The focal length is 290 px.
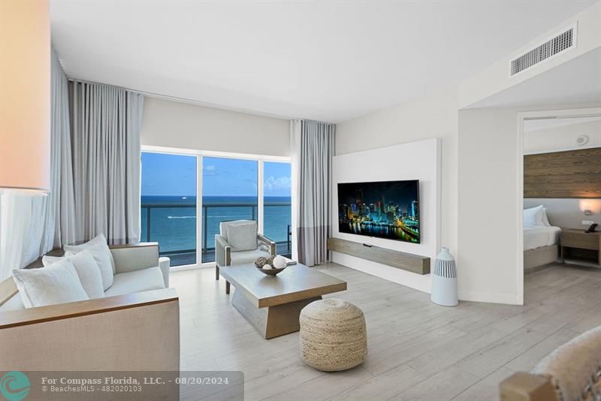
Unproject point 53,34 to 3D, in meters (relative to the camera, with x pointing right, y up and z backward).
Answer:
(-2.13, 1.43, -2.47)

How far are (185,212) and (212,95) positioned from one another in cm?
223

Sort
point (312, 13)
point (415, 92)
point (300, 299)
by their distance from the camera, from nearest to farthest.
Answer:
point (312, 13), point (300, 299), point (415, 92)

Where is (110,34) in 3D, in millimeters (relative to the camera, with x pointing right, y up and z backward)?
(-1653, 1438, -2490)

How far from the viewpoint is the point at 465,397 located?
180 cm

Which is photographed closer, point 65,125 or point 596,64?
point 596,64

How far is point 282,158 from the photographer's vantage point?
538 cm

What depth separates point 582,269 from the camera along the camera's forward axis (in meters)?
5.06

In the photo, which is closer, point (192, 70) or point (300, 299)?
point (300, 299)

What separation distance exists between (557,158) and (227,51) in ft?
21.4

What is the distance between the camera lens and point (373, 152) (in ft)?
15.0

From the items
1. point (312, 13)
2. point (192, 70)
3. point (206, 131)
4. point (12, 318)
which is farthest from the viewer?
point (206, 131)

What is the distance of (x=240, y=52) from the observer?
2.79m

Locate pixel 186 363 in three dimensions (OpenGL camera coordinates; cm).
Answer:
(-87, -124, -218)

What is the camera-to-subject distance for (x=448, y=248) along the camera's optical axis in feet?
11.8

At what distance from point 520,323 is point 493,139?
2.01 m

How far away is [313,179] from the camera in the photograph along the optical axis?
531 centimetres

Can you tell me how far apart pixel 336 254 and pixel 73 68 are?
4.65m

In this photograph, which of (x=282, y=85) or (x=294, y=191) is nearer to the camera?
(x=282, y=85)

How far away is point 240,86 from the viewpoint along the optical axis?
12.0 ft

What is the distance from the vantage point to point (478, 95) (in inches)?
125

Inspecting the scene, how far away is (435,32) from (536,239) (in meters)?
4.54

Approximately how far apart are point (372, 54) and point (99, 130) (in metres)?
3.39
